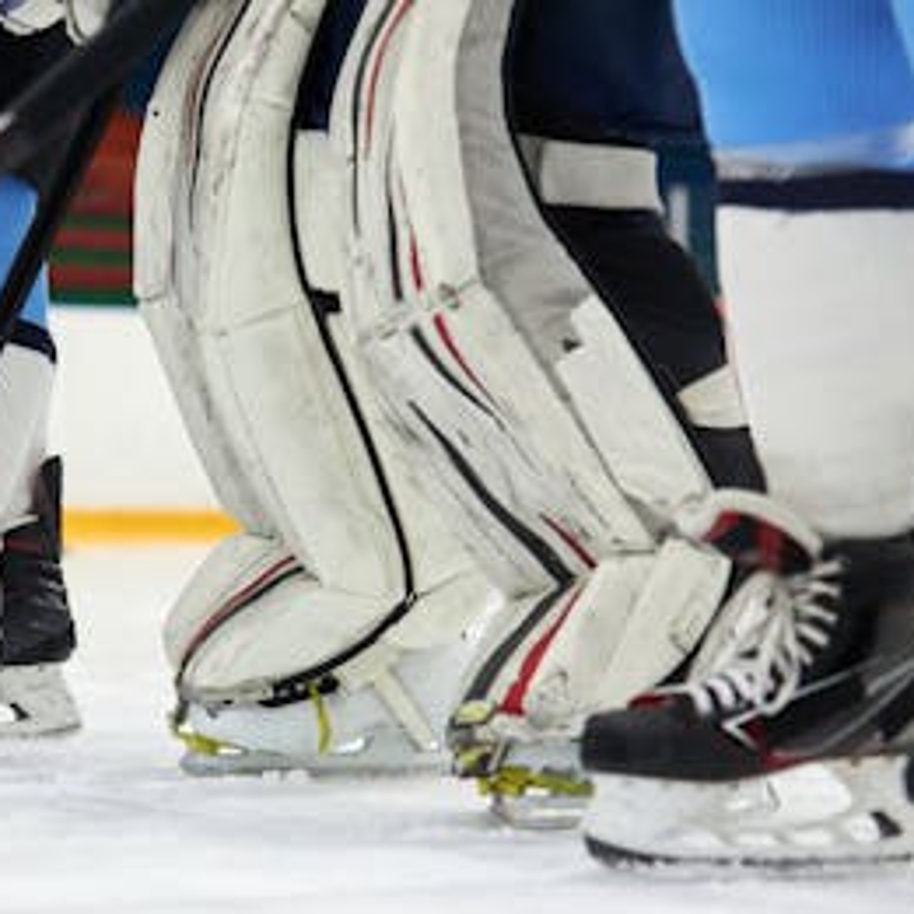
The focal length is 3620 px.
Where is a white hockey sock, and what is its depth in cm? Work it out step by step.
Pixel: (845, 355)
Edge pixels: (835, 215), (863, 534)
Span in the image = √((863 − 835)² + (534 − 215)²) = 320 px
Real span ≈ 24.0 cm
Depth = focal length × real span ÷ span in the image = 3620 × 24.0 ÷ 320 = 271.5 cm
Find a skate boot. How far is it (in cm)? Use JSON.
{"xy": [779, 709], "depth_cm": 270.9}
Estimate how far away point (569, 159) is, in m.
3.119
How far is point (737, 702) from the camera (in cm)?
271.0
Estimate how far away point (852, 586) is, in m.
2.726
